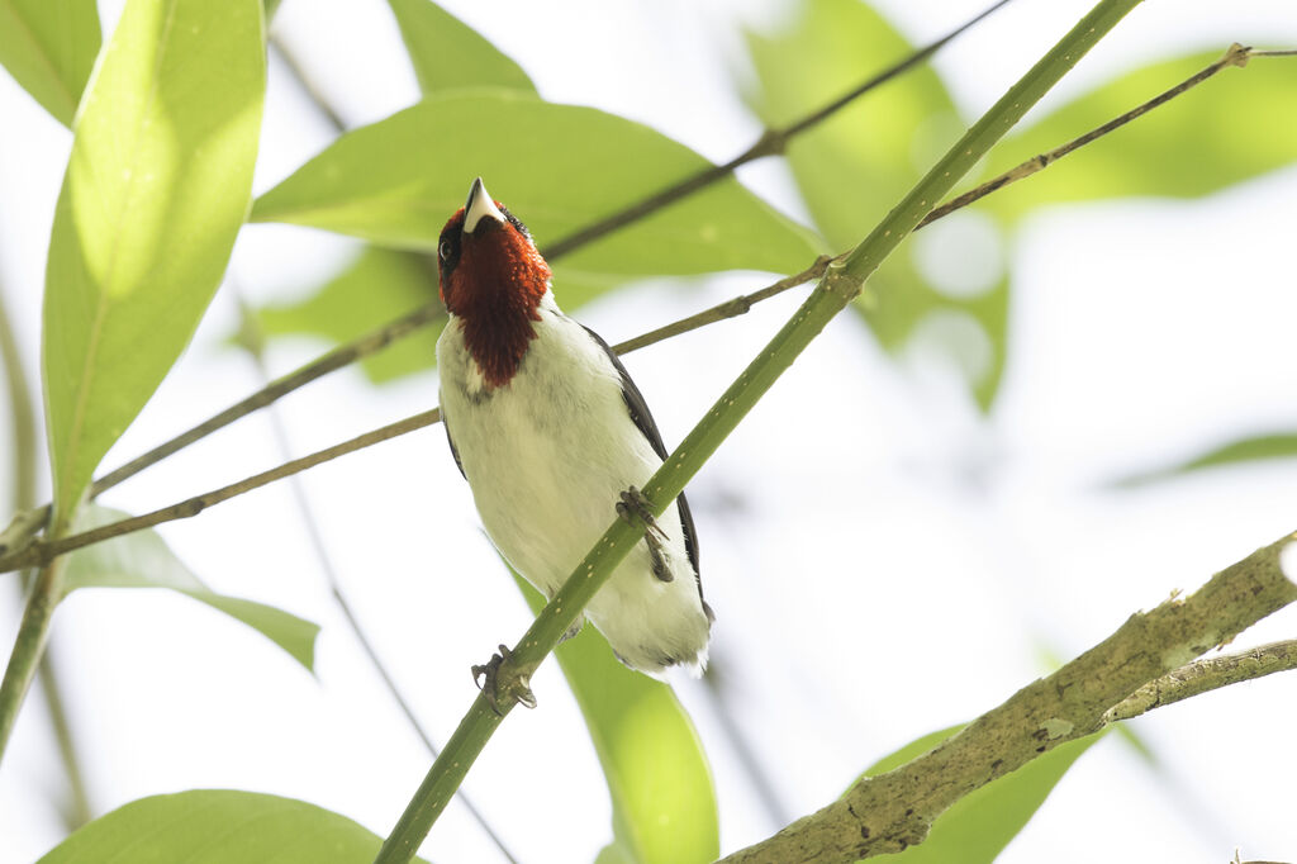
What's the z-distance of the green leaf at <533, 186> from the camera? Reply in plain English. About 17.6 inches.
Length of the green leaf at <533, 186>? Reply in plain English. Roughly 4.7 inches at its longest.
